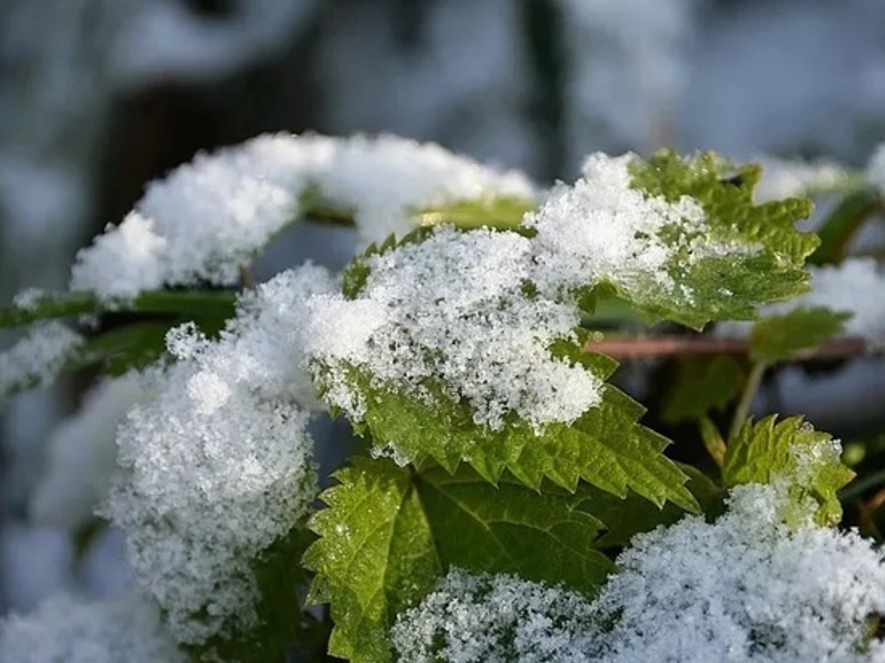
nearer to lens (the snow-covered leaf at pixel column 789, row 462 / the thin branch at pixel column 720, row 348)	snow-covered leaf
